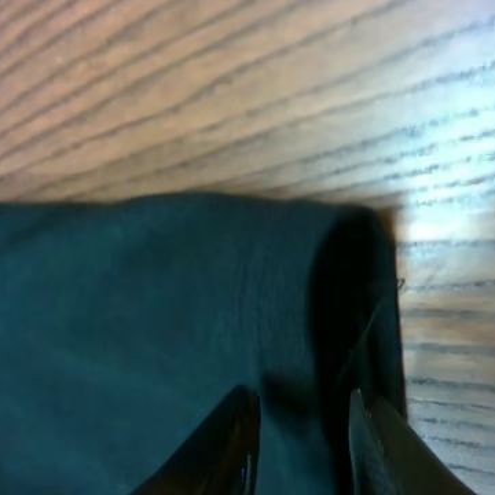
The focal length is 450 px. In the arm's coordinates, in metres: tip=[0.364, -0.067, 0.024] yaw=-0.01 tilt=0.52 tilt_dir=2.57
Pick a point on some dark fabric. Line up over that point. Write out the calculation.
Dark fabric: pixel (73, 321)
Going straight down, the gripper lands at: (352, 356)
Gap right in the image ≈ -0.120 m
Gap up in the image ≈ -0.009 m (measured parallel to the ground, though from here the point appears above the landing spot)
Image right, in the arm's axes = (cos(yaw), sin(yaw)) = (cos(-0.01), sin(-0.01)) = (1.000, -0.010)
Image up, in the arm's axes = (-sin(yaw), cos(yaw)) = (0.010, 1.000)
Move = gap right · image right + gap up · image up = -0.120 · (1.000, -0.010) + (-0.009) · (0.010, 1.000) = (-0.120, -0.008) m
Goal = tip + move = (0.364, -0.067) + (-0.120, -0.008) = (0.244, -0.075) m
Length of the move = √((-0.120)² + (-0.008)²) = 0.120 m
Lined up already (within 0.02 m)? 0.120 ≥ 0.02, so no
